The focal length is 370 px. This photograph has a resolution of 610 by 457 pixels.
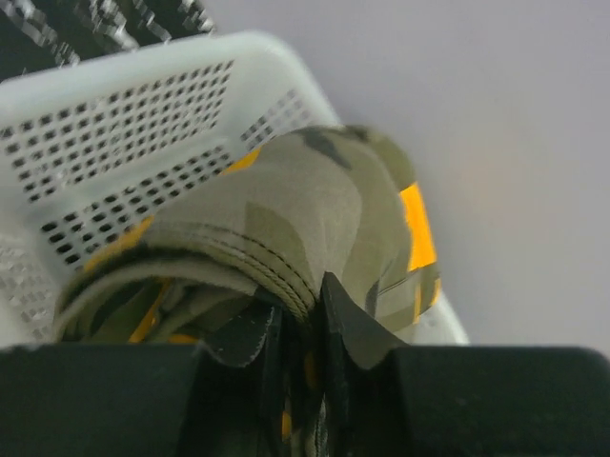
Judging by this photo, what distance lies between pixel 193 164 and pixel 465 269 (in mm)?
273

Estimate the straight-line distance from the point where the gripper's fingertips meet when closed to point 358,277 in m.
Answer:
0.04

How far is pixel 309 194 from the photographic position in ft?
0.51

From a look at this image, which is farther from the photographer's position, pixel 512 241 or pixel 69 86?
pixel 512 241

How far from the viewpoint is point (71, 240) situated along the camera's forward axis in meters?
0.28

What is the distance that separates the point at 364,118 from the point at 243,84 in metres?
0.12

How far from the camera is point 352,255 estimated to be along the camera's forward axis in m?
0.18

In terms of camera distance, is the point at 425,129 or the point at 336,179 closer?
the point at 336,179

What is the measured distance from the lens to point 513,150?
0.28 metres

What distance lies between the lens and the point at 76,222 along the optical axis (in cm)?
28.3

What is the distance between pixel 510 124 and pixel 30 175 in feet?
1.09

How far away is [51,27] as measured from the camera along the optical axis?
31.6 cm

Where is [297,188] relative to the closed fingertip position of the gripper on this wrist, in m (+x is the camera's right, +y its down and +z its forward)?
(-0.003, -0.038, 0.007)

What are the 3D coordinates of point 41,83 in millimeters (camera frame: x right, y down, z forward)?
(-148, -83, 204)

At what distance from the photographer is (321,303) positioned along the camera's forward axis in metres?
0.11

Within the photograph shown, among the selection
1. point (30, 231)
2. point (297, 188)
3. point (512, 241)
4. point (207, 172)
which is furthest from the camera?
point (207, 172)

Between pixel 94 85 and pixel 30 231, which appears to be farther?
pixel 30 231

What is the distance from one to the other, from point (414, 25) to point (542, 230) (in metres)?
0.19

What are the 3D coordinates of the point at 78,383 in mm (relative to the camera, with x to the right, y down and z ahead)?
(-20, 13, 33)

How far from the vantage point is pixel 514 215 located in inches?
11.78

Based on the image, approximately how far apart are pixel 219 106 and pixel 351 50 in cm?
12.8

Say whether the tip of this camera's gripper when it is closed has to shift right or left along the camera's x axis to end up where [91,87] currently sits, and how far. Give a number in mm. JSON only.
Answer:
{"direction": "left", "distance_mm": 129}

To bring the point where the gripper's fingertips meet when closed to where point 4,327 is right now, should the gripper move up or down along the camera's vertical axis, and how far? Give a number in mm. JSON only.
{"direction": "down", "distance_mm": 43}

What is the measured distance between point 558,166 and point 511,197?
41 millimetres

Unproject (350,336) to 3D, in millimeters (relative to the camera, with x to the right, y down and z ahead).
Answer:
(9, 23, 84)

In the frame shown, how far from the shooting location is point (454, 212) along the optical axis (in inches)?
13.10

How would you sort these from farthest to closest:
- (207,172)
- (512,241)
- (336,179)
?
(207,172), (512,241), (336,179)
